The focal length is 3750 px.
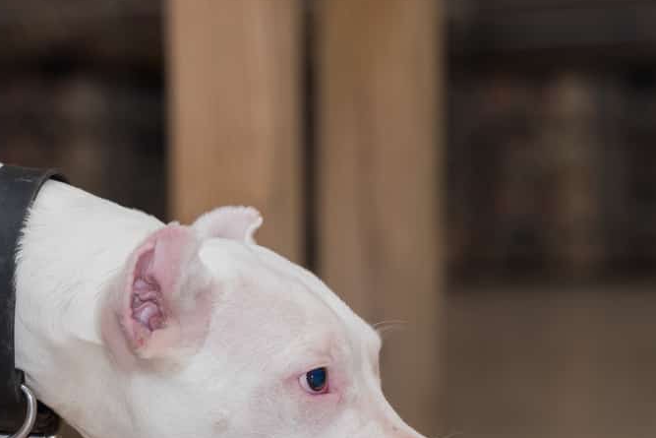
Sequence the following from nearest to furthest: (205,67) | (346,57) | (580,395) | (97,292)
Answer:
(97,292)
(205,67)
(346,57)
(580,395)

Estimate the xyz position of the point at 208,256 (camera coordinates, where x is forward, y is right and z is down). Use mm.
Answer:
(3263, -103, 33)

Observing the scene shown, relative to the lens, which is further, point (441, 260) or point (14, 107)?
point (14, 107)

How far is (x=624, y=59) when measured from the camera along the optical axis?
52.7 ft

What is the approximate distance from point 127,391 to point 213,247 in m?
0.20

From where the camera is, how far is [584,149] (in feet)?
53.3

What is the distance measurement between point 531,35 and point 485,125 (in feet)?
1.75

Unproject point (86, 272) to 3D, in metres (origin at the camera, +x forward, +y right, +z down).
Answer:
(3.15, -0.20, 0.04)

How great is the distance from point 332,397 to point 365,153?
3827mm

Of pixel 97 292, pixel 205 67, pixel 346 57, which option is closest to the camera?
pixel 97 292

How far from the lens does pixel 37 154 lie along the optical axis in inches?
629

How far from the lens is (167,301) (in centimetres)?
309

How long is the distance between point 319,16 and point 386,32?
13cm

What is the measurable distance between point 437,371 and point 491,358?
12.5ft

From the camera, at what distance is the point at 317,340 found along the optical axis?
318cm

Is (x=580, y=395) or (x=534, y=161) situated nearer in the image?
(x=580, y=395)

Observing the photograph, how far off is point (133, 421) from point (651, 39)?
506 inches

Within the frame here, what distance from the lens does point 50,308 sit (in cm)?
314

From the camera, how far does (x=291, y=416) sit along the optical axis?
3173 mm

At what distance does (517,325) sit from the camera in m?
13.1

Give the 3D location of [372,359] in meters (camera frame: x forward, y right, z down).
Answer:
(3.33, 0.04, 0.13)

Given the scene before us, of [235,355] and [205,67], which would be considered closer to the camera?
[235,355]

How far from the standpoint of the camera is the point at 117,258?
3191 mm
